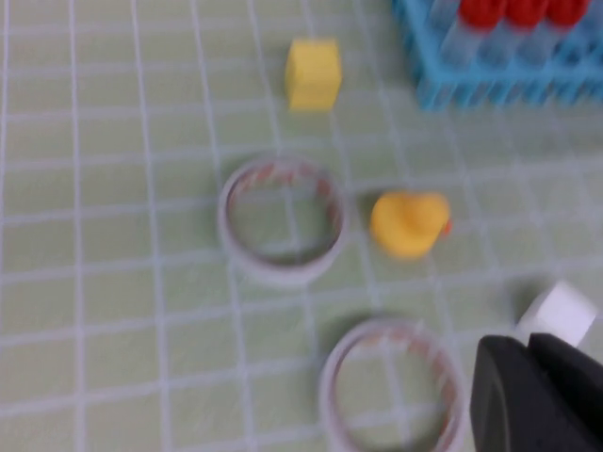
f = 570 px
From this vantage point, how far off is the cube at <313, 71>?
46.0 cm

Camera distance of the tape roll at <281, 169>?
44.7 cm

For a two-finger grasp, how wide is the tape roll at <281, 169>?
9.6 cm

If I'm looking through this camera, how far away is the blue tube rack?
45.5 cm

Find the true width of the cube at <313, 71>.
4.8 cm

